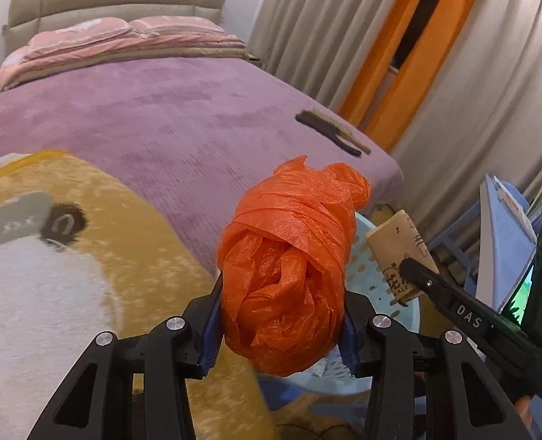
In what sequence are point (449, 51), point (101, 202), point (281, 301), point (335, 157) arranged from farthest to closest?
point (449, 51) > point (335, 157) > point (101, 202) > point (281, 301)

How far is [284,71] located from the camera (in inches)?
75.40

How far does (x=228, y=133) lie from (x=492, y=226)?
91.8 cm

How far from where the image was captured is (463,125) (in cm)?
109.7

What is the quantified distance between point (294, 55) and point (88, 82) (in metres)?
1.66

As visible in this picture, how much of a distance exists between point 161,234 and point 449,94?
167.5cm

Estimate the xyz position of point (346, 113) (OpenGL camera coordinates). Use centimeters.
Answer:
(56.4, 80.3, -168.9)

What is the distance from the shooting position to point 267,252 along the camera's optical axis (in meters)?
0.10

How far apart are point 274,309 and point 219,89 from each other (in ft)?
3.61

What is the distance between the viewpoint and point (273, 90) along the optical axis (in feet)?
3.82

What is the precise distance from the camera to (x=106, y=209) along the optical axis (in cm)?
20.0

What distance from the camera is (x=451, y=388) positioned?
0.04m

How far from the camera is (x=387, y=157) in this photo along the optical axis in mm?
1063

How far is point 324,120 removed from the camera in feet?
3.36

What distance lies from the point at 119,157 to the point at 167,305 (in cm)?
50.6

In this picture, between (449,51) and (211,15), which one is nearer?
(449,51)

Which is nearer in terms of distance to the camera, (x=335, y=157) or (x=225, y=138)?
(x=225, y=138)

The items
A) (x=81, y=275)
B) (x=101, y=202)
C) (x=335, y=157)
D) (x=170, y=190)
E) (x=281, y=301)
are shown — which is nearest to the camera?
(x=281, y=301)

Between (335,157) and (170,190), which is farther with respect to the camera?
(335,157)

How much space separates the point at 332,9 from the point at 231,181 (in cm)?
181.0

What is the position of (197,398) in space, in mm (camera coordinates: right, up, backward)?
(-52, -122, -132)

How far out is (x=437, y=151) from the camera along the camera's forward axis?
4.237ft

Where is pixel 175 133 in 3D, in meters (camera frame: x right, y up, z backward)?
(-0.277, 0.248, -0.649)
